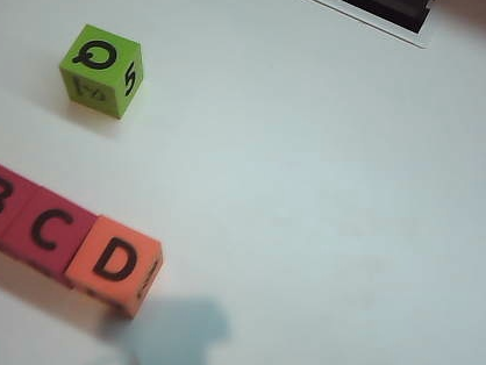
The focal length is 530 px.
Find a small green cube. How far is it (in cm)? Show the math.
Pixel: (102, 69)
Opposite edges: (65, 55), (140, 85)
Size in pixels = √((140 - 65)² + (85 - 55)²) = 81 px
Real size ≈ 7.2 cm
Distance from the camera = focal length · real size / size in pixels = 530 · 7.2 / 81 = 47.1 cm
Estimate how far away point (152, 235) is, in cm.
43.5
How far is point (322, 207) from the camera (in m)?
0.450
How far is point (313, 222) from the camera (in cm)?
44.4
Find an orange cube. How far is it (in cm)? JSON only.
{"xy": [116, 260], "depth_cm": 37.3}
